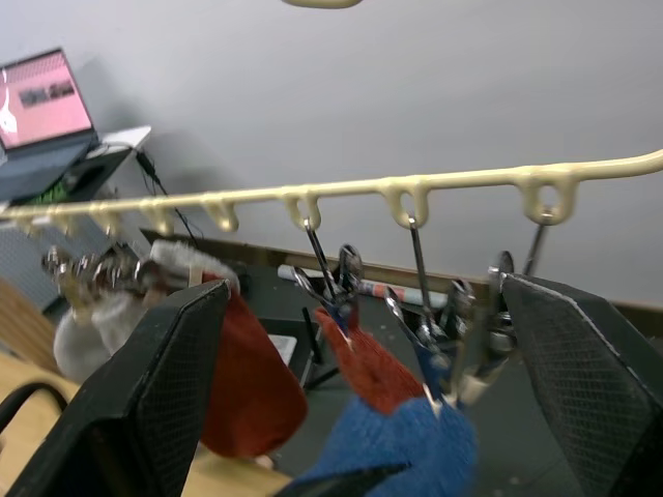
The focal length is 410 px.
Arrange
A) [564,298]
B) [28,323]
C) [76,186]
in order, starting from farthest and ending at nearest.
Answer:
[76,186]
[28,323]
[564,298]

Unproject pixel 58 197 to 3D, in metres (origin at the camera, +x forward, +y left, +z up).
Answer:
(0.894, 0.616, 0.108)

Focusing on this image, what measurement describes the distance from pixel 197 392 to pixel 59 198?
101.5 cm

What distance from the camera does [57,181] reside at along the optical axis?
0.942 metres

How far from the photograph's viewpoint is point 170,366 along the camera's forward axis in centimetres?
6.8

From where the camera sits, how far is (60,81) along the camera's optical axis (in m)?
1.039

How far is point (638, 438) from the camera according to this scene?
0.060m

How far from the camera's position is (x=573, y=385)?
0.236ft

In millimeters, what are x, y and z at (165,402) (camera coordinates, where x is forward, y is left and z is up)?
(66, 28, -26)

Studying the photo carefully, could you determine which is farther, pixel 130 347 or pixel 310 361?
pixel 310 361

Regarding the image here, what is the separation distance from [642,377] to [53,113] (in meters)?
1.334

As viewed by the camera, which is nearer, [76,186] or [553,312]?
[553,312]

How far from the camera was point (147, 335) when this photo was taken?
0.072 m

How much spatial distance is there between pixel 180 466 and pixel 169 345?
24 mm

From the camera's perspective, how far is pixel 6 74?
1052mm

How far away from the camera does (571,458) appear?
0.232 ft

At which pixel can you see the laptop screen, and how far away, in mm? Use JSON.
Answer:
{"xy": [36, 97], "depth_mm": 1059}

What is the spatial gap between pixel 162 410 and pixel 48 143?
1.305 m
